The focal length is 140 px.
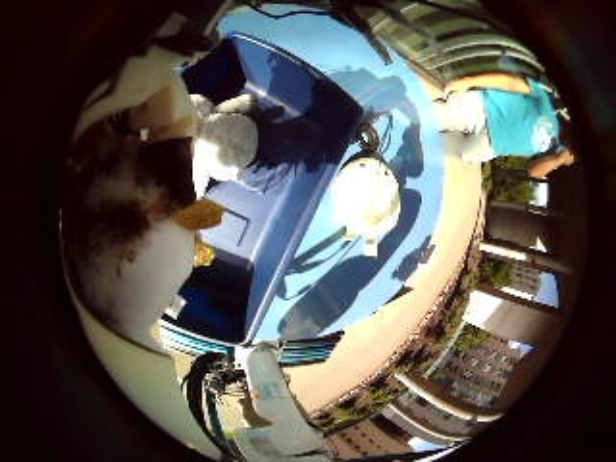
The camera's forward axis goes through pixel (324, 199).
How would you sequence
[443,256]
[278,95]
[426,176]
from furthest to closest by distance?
[443,256] → [426,176] → [278,95]

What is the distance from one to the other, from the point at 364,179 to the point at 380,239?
22.4 centimetres

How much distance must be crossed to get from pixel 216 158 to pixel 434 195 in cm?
70.2

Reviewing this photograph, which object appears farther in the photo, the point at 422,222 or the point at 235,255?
the point at 422,222

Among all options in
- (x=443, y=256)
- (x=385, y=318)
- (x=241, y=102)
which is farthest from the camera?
(x=443, y=256)

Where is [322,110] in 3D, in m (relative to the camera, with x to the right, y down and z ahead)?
(0.001, -0.164, 0.200)

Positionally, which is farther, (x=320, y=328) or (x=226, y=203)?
(x=320, y=328)

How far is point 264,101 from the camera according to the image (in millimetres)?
199

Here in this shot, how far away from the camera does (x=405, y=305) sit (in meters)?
2.283

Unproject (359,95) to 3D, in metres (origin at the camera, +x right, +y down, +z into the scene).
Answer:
(0.092, -0.293, 0.287)

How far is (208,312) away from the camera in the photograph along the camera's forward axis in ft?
0.524

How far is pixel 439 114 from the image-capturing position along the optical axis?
1.825 feet

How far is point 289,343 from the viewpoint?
0.344 meters

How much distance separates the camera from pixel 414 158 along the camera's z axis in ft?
1.364

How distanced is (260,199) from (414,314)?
424.6cm

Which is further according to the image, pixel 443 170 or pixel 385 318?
pixel 385 318

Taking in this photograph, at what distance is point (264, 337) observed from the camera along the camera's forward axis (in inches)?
10.36

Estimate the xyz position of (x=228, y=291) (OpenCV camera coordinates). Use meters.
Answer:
(-0.168, 0.138, 0.213)

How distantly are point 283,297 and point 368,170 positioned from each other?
29.3 centimetres

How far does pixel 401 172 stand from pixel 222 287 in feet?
1.691

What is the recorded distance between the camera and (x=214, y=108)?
121 mm

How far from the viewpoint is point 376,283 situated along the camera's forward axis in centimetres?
40.5

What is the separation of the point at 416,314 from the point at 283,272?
172.06 inches
